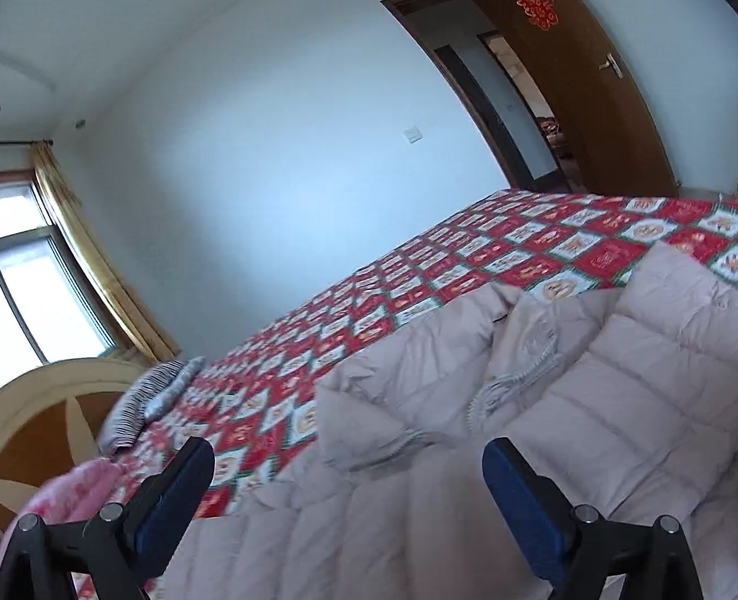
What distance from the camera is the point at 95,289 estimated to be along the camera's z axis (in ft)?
5.007

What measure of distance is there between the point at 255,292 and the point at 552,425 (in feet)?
7.433

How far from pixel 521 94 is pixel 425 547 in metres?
4.628

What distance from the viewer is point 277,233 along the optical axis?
2.186 metres

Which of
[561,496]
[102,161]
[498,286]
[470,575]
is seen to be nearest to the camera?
[561,496]

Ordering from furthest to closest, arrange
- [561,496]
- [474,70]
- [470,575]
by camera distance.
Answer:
[474,70] > [470,575] > [561,496]

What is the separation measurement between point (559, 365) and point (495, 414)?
7.0 centimetres

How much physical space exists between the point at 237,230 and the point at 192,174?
0.556 m

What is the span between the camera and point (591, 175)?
220.5 cm

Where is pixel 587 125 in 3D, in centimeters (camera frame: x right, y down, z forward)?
(159.3, -132.5, 187.1)

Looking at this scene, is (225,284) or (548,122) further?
(548,122)

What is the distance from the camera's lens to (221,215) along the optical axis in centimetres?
213.7

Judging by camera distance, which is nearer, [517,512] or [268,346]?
[517,512]

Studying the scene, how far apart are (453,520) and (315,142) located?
225.2cm

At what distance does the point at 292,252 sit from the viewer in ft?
7.272

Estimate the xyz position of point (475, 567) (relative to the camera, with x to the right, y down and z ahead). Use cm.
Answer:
(6.1, 14.0, 13.5)

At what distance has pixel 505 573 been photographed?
0.399ft

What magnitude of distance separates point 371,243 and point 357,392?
1.921 metres

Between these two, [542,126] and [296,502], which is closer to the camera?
[296,502]

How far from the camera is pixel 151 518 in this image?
0.056 metres

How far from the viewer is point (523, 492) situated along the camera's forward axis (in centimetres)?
7.4

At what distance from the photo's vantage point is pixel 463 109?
2.016 m

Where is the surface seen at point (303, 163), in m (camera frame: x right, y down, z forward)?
(-0.415, -0.909, 2.086)
